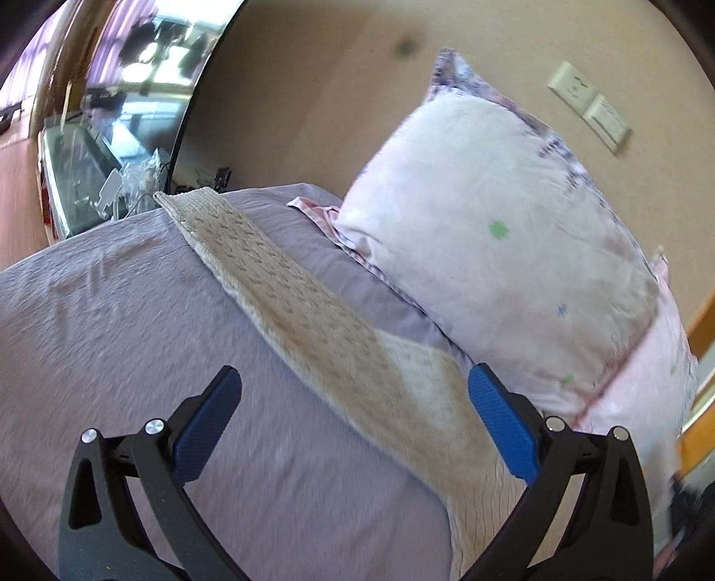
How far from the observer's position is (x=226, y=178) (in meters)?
0.638

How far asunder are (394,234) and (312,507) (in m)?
0.287

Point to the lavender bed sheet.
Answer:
(112,322)

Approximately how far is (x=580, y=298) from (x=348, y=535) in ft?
1.200

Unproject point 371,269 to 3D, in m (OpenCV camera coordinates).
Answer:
(0.017, -0.040, 0.351)

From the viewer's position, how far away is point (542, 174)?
0.915 feet

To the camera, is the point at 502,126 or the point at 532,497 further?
the point at 502,126

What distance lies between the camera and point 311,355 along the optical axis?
21.2 centimetres

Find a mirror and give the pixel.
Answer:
[135, 90]

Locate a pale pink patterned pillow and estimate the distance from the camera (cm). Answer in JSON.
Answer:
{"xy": [505, 250], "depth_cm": 28.5}

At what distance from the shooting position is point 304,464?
15.5cm

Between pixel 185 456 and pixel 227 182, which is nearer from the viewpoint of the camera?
pixel 185 456

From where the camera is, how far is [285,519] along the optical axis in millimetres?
121

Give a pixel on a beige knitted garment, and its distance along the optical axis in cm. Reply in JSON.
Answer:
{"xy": [313, 313], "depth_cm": 25.1}

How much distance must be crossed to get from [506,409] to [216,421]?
0.333ft

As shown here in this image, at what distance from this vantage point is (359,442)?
0.188m

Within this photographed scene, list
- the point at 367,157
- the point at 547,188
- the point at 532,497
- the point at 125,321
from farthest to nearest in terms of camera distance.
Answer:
the point at 367,157
the point at 547,188
the point at 125,321
the point at 532,497

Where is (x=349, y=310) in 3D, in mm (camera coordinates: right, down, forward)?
(-9, 10, 282)

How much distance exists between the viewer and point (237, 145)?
0.599 metres

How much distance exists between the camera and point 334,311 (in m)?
0.269

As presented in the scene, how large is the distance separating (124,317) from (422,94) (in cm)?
55.7
